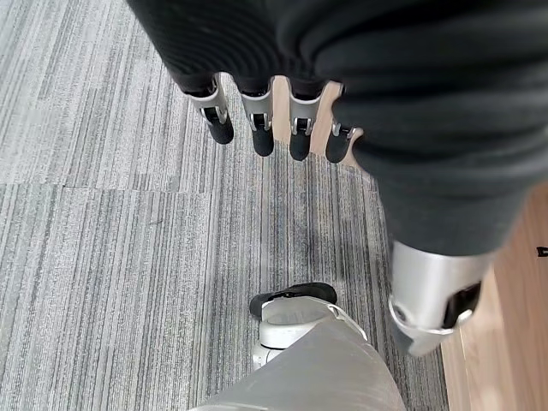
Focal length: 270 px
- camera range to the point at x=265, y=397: 0.104 m.
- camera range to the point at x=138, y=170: 0.592 m.
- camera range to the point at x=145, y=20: 0.067 m.
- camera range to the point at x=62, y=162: 0.576 m.
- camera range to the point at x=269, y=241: 0.588 m.
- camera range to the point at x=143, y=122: 0.625 m.
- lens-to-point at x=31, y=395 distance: 0.460 m.
